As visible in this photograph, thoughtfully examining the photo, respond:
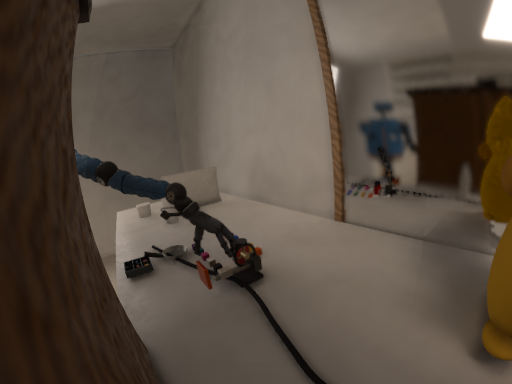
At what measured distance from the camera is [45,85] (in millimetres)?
137

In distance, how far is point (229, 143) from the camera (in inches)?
76.02

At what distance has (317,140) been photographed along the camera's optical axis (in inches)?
44.86

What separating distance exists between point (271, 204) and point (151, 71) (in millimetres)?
2971

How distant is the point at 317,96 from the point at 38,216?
1.20 meters

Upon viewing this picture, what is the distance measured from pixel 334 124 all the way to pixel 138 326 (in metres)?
1.12

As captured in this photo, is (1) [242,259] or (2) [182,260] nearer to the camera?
(1) [242,259]

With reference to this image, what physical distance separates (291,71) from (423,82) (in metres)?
0.78

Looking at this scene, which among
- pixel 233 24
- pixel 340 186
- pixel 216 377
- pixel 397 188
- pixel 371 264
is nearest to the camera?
pixel 216 377

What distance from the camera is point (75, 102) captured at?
2.21 metres

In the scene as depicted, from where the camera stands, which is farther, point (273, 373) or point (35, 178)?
point (273, 373)

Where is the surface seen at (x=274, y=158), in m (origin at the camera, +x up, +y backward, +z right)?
(0.230, -1.473, 0.127)

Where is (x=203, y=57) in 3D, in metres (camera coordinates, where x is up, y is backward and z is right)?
(1.478, -2.014, -0.577)

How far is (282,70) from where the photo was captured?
120.5 cm

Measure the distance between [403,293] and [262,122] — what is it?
133.8 cm

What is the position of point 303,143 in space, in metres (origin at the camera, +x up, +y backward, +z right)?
(0.285, -1.228, 0.279)

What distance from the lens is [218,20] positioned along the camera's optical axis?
1.63 m

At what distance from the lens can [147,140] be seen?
9.804 ft

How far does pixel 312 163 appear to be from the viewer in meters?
1.21

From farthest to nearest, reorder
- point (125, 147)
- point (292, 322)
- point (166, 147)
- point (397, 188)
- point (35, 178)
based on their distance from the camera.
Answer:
point (166, 147)
point (125, 147)
point (397, 188)
point (292, 322)
point (35, 178)

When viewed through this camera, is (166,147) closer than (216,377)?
No

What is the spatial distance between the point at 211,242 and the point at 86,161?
0.67m

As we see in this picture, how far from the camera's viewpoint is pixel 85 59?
2141mm
